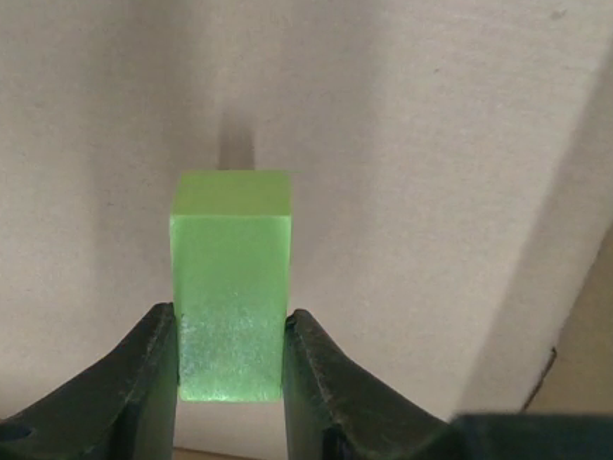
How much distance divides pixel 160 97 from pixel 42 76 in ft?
0.10

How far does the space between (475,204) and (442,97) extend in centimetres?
3.2

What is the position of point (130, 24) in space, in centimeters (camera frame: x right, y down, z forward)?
(-4.3, -5.0, 14.6)

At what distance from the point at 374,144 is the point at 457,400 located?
9.2cm

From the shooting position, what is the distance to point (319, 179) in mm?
167

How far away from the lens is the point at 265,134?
0.16 metres

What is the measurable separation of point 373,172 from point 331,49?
3.5cm

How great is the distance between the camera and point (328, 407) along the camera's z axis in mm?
84

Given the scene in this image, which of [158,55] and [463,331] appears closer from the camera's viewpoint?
[158,55]

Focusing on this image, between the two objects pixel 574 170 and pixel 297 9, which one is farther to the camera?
pixel 574 170

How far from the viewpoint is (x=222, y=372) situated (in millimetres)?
136

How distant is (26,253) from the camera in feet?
0.54

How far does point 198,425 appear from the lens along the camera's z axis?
0.20 metres

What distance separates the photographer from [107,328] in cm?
17.7

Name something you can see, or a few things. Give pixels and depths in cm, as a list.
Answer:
- block [229, 283]: 13.0 cm

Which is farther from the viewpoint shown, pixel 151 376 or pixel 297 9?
pixel 297 9

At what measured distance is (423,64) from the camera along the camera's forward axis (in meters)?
0.16

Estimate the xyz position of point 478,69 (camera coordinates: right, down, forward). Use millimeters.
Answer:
(43, -41, 161)
